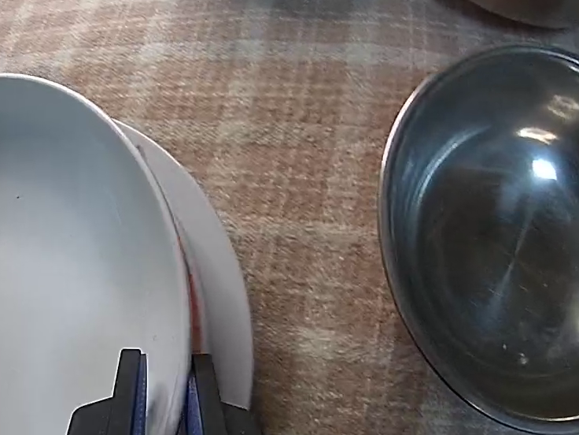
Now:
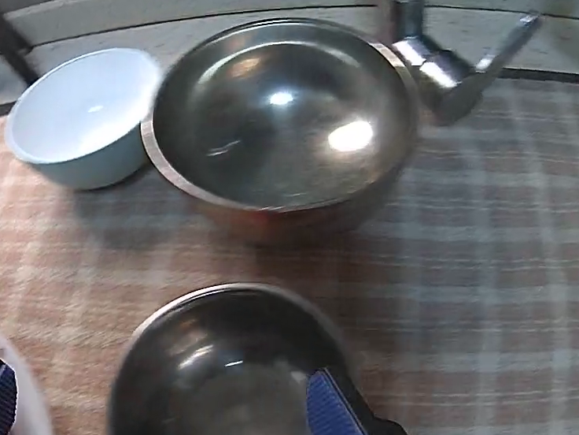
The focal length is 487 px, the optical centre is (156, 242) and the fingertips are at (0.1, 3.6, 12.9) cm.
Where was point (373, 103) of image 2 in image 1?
out of view
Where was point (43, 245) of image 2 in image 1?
[177, 16]
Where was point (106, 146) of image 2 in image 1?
out of view
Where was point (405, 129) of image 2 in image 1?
out of view
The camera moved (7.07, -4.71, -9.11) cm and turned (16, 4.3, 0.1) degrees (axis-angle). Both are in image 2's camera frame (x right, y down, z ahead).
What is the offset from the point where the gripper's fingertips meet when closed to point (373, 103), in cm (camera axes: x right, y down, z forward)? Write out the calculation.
In image 1: out of view, so can't triangulate
Depth ≈ 24.3 cm
Right of the camera ≈ 12.0 cm
Down from the camera ≈ -7.7 cm
Offset = (right, down, depth) - fingertips = (12.0, -7.7, 24.3) - (0.1, 3.6, 12.9) = (11.9, -11.3, 11.4) cm
Would the fingertips close on that exact spot? no
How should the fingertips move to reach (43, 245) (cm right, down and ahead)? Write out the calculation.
In image 1: (177, 16)
Lens distortion: noticeable, but triangulation still works here
With the camera's turn undone = (177, 16) rotated by (-16, -4.3, -0.1) degrees = (140, 166)
Parallax in x = 140 - 43 = 97 px
Pixels from centre = 140 - 156 = -16 px
Depth = (focal length × move right - pixels from centre × move ahead) / parallax = (487 × 7.07 - (-16) × (-9.11)) / 97 = (3443.09 - 145.76) / 97 = 3297.33 / 97 = 34.0 cm
Right of the camera = (x - centre x) × depth / focal length = (43 - 156) × 34.0 / 487 = -7.9 cm
Down from the camera = (y - centre y) × depth / focal length = (245 - 242) × 34.0 / 487 = 0.2 cm
Offset = (right, down, depth) - fingertips = (-7.9, 0.2, 34.0) - (0.1, 3.6, 12.9) = (-8.0, -3.4, 21.1) cm
Would the fingertips close on that exact spot? no
